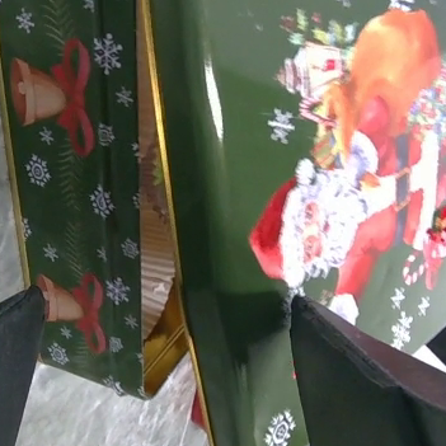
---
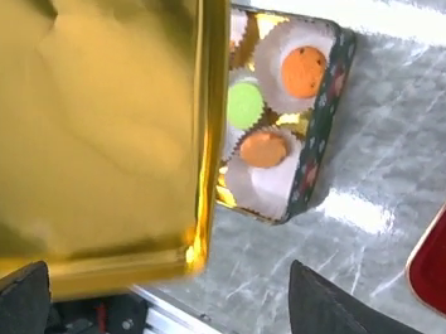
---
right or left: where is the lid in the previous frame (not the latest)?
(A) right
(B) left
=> (A)
